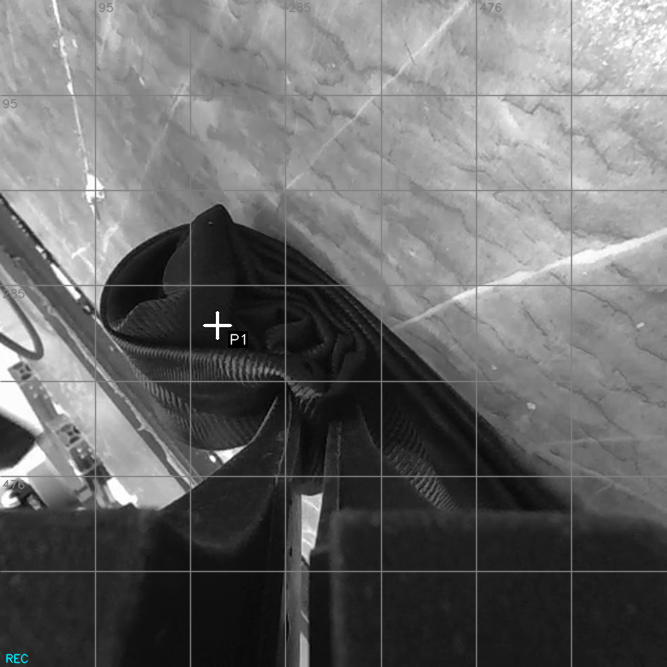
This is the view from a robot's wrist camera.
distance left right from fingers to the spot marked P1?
left 2.4 centimetres
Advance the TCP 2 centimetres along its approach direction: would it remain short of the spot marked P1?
nope
